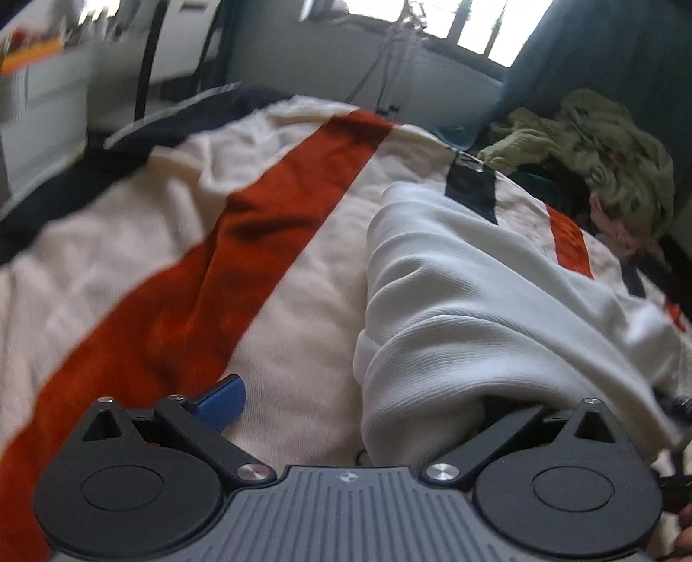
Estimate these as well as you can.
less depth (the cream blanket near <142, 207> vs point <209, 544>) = point <209, 544>
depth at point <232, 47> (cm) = 133.9
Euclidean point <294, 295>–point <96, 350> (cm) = 13.8
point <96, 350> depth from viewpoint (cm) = 14.6
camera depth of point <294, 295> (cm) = 22.2
